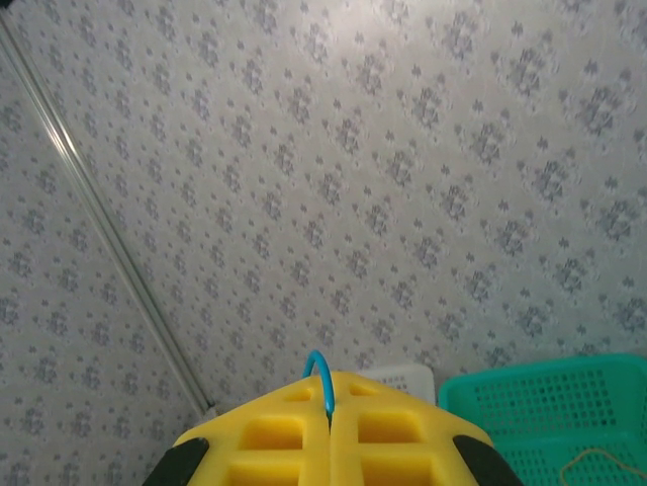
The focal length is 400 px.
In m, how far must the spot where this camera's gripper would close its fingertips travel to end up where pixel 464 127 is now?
0.470

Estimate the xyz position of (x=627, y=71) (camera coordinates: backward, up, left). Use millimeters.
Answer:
(-403, 177, -311)

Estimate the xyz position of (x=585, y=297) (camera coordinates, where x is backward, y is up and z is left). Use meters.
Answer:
(-0.509, -0.070, -0.340)

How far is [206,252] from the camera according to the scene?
0.785 m

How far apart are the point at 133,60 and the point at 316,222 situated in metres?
0.424

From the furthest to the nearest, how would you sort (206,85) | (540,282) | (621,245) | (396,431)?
(206,85), (540,282), (621,245), (396,431)

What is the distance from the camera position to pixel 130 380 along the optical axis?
2.823 ft

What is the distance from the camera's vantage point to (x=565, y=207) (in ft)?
1.565

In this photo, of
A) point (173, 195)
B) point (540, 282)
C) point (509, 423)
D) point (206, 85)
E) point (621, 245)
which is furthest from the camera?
point (173, 195)

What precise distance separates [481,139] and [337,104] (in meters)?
0.199

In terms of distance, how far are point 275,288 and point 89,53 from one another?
1.790 feet

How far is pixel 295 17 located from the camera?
52.8 cm

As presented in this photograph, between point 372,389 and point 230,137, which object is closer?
point 372,389

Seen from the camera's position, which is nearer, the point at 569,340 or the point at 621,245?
the point at 621,245

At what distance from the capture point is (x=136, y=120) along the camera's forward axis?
725mm

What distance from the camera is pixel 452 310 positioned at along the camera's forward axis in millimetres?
600

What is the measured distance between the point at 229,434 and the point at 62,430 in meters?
0.882

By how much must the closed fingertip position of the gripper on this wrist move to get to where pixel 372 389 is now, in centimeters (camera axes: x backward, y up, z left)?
(1.2, 0.5, -0.9)

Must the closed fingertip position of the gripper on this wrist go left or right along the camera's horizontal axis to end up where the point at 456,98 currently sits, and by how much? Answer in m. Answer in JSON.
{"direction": "right", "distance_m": 0.160}

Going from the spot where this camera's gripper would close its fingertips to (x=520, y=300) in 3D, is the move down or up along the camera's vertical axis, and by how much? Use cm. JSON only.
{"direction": "down", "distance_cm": 4.4}

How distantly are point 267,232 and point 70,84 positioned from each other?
1.624ft

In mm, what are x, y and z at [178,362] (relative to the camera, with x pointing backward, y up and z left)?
(-953, -289, 355)

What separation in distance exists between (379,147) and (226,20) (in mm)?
292

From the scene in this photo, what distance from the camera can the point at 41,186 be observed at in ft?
2.554

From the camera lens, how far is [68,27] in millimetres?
709

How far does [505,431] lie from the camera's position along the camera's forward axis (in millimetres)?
570

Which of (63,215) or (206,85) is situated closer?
(206,85)
